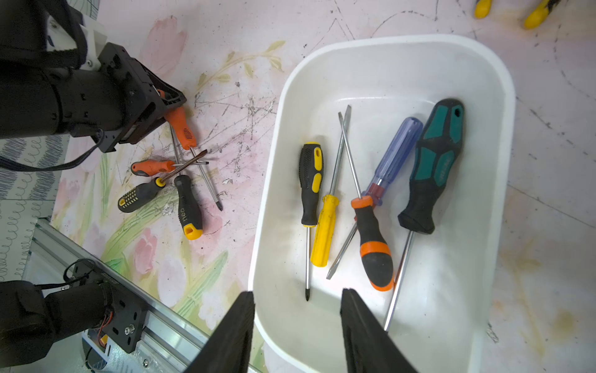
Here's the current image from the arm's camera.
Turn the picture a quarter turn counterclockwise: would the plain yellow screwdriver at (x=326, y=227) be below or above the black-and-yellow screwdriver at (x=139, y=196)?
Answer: Above
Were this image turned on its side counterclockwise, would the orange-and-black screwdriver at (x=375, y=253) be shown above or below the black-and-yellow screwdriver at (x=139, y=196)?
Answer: Above
